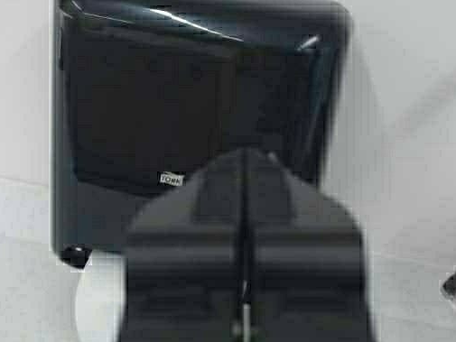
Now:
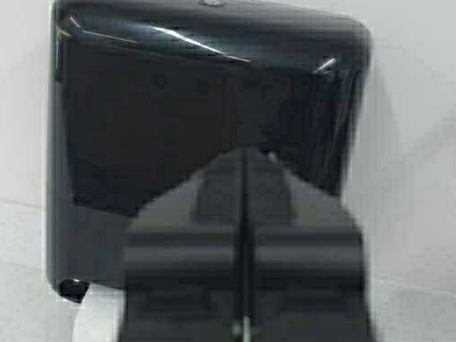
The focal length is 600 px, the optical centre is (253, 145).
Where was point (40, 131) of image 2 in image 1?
[42, 110]
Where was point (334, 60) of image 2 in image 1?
[317, 38]
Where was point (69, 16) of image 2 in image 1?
[71, 0]
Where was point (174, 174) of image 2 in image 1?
[170, 146]
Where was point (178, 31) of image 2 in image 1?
[171, 11]
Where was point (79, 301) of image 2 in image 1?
[80, 269]
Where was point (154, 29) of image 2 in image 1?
[150, 11]
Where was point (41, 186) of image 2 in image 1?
[43, 163]
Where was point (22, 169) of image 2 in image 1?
[25, 146]
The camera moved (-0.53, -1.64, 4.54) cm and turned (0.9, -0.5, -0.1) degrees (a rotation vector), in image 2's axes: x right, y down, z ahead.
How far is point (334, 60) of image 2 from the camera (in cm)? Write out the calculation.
Same point in image 1: (317, 38)
Lens distortion: small
With the camera's turn undone = (317, 38) rotated by (-0.9, 0.5, 0.1) degrees = (322, 48)
Parallax in x = 322 - 334 = -12 px
Pixels from centre = 322 - 253 = 69 px
Depth = (focal length * move right - pixels from centre * move ahead) / parallax = (600 * (-0.53) - 69 * 4.54) / (-12) = (-318 - 313.26) / (-12) = -631.26 / (-12) = 52.6 cm
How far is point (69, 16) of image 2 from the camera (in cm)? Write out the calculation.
Same point in image 1: (71, 0)
Lens distortion: small
With the camera's turn undone = (71, 0) rotated by (-0.9, 0.5, 0.1) degrees = (78, 10)
Parallax in x = 78 - 69 = 9 px, too small to triangulate
Depth by eye: about 55.1 cm
